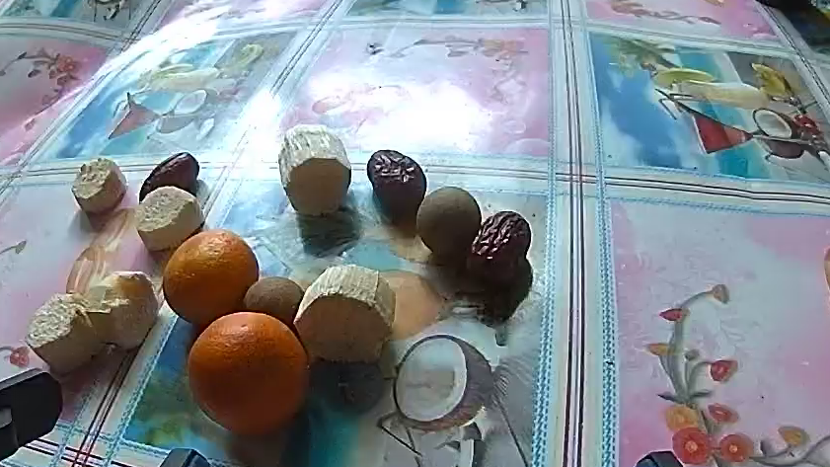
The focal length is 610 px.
(1) How far is the brown round fruit at (276, 294) from where the picture was taken? Answer in cm. Round it.
Solution: 19
(2) For a 2.1 centimeters opening, is the orange at (244, 361) narrow enough?
Solution: No.
(3) How far does the brown round fruit at (276, 294) sit from the orange at (244, 361)? Answer in cm. Round it.
Solution: 3
